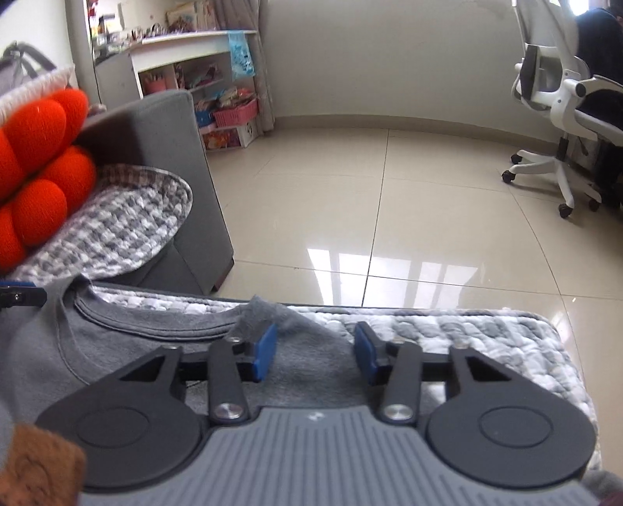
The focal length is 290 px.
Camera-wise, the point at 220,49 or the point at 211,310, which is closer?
point at 211,310
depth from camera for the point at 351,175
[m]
1.202
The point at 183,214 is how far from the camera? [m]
0.455
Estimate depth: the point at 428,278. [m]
0.721
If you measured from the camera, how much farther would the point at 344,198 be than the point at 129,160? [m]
0.624
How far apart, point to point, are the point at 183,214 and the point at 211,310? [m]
0.320
